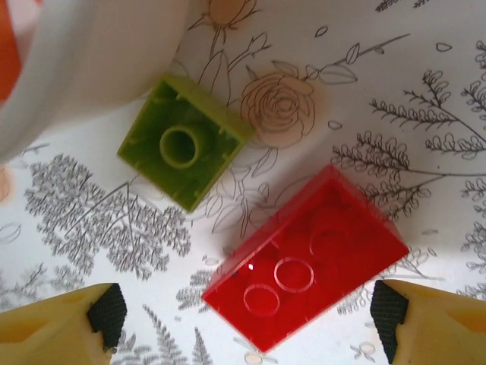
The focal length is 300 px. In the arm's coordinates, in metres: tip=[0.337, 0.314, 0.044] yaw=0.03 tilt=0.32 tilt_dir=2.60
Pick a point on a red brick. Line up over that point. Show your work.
Red brick: at (308, 255)
Spot straight below the gripper: (254, 281)
Gap right in the picture: about 0.017 m
Gap up in the picture: about 0.012 m
Picture right, in the arm's axes = (cos(yaw), sin(yaw)) = (cos(0.03), sin(0.03)) = (1.000, 0.030)
Picture up, in the arm's axes = (-sin(yaw), cos(yaw)) = (-0.030, 1.000)
Move = gap right * picture right + gap up * picture up = 0.017 * (1.000, 0.030) + 0.012 * (-0.030, 1.000) = (0.017, 0.013) m
New position = tip + move = (0.337, 0.314) + (0.017, 0.013) = (0.354, 0.327) m
Length of the move = sqrt(0.017^2 + 0.013^2) = 0.021 m
Lined up before moving (within 0.02 m)? 0.021 >= 0.02, so no
